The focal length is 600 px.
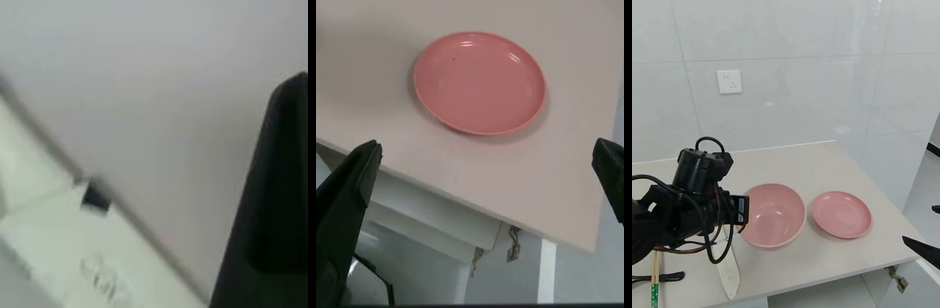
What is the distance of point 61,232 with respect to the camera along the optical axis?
268mm

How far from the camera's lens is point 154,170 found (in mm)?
281

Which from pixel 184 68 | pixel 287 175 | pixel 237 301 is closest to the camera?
pixel 237 301

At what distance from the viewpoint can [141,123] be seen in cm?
28.5

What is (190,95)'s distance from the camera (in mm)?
286

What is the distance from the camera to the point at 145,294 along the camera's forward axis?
0.860ft

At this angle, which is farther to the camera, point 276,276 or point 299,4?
point 299,4

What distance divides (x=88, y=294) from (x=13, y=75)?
0.105m

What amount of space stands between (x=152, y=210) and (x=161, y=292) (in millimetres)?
37

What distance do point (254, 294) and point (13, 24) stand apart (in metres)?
0.246

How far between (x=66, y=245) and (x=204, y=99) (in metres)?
0.089

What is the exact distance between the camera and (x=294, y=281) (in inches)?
2.99

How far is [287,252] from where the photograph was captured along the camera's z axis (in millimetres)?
85

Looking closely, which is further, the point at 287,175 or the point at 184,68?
the point at 184,68

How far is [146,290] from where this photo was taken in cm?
26.2

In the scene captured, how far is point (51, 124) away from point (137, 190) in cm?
4.9

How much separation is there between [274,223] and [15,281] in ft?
0.679

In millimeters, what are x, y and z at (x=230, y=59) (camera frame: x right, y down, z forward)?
(37, -46, 288)

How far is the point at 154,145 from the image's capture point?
283mm

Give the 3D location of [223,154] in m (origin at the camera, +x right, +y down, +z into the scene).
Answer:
(0.033, 0.000, 0.281)

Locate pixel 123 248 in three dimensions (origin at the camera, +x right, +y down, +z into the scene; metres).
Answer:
(-0.012, 0.040, 0.265)

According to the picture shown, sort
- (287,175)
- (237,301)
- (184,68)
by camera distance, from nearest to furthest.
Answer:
(237,301), (287,175), (184,68)
